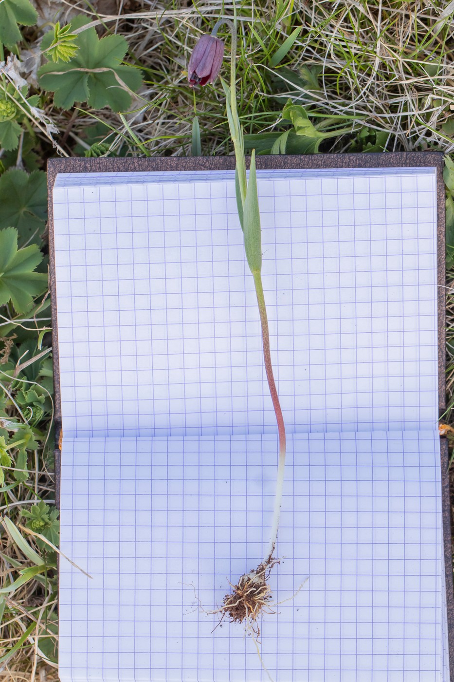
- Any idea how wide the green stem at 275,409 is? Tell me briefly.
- The green stem at 275,409 is roughly 2 millimeters across.
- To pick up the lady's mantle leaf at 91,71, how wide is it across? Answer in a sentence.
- The real-world width of the lady's mantle leaf at 91,71 is close to 37 millimeters.
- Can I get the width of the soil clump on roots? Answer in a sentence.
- Edge to edge, the soil clump on roots spans 15 millimeters.
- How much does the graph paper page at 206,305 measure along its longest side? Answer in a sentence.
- The longest measurement of the graph paper page at 206,305 is around 128 millimeters.
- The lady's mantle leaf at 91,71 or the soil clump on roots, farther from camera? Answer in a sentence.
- As for the lady's mantle leaf at 91,71 and the soil clump on roots, the farther away is the lady's mantle leaf.
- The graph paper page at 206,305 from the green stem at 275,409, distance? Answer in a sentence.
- From the graph paper page at 206,305 to the green stem at 275,409 it is 43 millimeters.
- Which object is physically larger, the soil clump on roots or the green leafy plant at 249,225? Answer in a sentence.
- Of the green leafy plant at 249,225 and the soil clump on roots, the object with the longer maximum extent is the green leafy plant.
